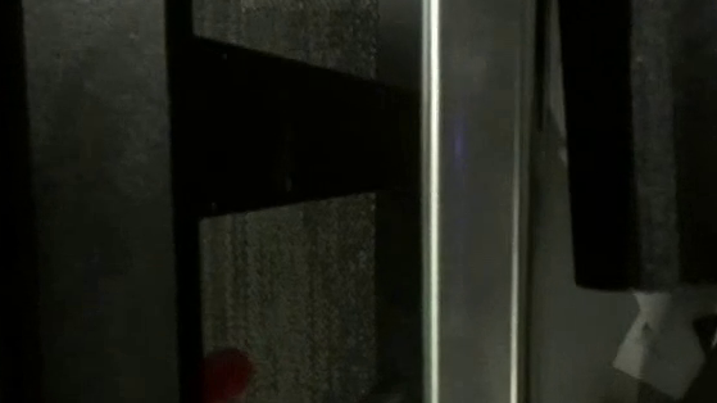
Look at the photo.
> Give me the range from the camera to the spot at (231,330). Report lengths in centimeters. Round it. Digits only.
103
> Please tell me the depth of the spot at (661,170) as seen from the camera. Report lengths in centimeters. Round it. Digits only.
19
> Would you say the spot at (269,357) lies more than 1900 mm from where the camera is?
No.
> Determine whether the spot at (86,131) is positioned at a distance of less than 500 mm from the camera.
Yes.
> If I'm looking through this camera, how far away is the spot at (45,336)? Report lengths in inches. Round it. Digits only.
9
